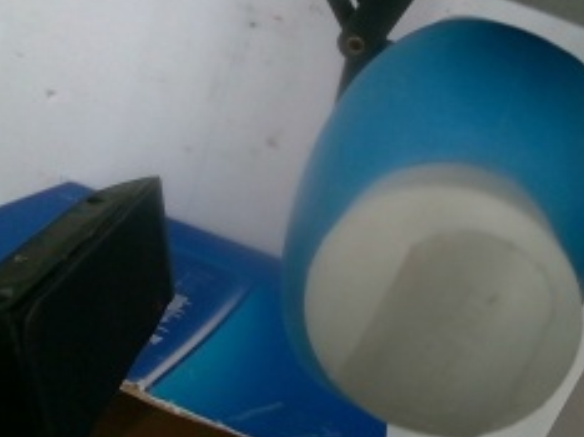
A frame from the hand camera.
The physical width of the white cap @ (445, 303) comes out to 2.7 cm.
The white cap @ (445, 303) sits 4.9 cm from the camera.
